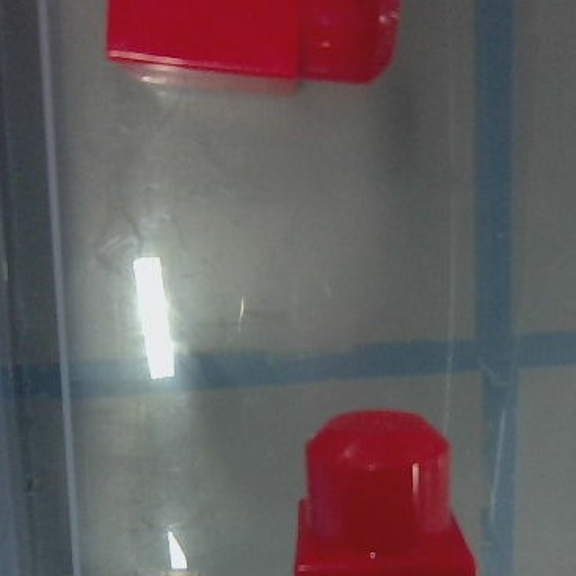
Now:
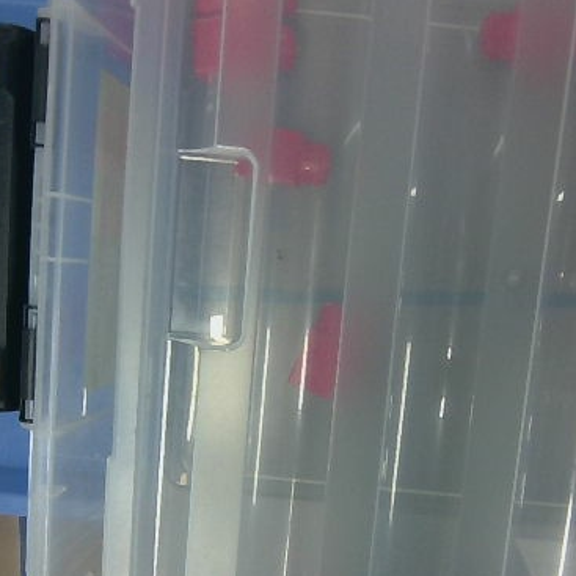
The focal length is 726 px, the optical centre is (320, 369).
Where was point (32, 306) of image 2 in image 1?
out of view
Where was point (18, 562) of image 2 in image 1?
out of view
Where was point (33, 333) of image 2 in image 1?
out of view
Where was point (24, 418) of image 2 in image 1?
out of view
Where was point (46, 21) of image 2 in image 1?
out of view
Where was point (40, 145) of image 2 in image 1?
out of view
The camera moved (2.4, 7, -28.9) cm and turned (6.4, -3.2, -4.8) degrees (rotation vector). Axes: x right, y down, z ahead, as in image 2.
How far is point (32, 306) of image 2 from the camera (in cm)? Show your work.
Match in image 1: out of view, so can't triangulate
Depth ≈ 32.7 cm
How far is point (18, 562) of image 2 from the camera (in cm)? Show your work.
Match in image 1: out of view, so can't triangulate
Depth ≈ 51.2 cm
